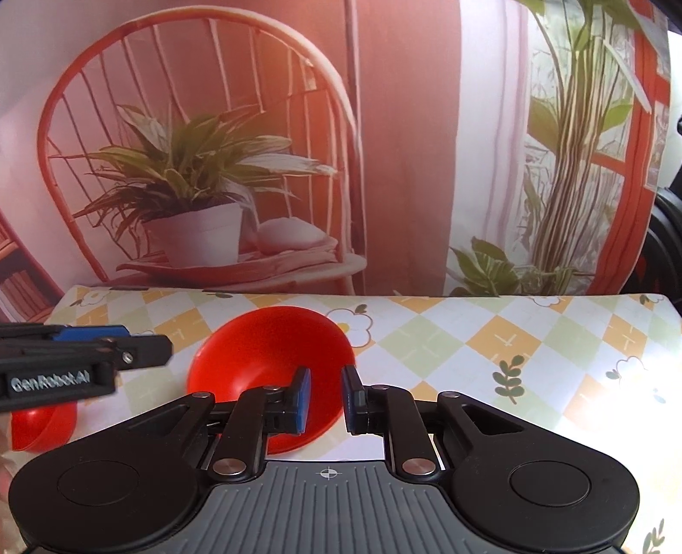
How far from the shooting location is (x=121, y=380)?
26.5cm

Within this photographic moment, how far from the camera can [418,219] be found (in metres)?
0.40

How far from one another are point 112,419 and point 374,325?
0.902 feet

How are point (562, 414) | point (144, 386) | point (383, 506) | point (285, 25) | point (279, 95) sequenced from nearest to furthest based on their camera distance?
point (383, 506), point (562, 414), point (285, 25), point (144, 386), point (279, 95)

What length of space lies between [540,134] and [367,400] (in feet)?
1.28

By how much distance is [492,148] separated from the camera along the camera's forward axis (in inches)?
13.17

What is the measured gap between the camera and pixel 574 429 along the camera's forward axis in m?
0.19

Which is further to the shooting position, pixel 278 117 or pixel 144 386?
pixel 278 117

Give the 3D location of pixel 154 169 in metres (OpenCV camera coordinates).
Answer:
(-0.218, -0.132, 0.323)

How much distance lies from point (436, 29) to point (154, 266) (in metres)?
0.48

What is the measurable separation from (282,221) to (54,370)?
1.108 feet

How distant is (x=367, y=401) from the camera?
0.10 m

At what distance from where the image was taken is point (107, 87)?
0.23 meters

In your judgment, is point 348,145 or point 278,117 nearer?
point 278,117

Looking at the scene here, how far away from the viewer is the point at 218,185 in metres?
0.35

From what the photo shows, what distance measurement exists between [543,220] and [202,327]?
0.46 metres

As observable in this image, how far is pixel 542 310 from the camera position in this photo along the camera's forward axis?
0.975ft

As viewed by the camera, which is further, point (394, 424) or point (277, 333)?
point (277, 333)

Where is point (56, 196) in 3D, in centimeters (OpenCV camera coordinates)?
(-38.9, -12.0, 30.6)

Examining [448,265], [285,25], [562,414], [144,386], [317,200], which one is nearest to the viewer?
[562,414]

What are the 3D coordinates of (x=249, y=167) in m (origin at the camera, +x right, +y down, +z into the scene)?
(-0.102, -0.126, 0.344)

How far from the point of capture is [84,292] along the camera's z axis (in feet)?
1.31

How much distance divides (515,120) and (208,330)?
420 mm
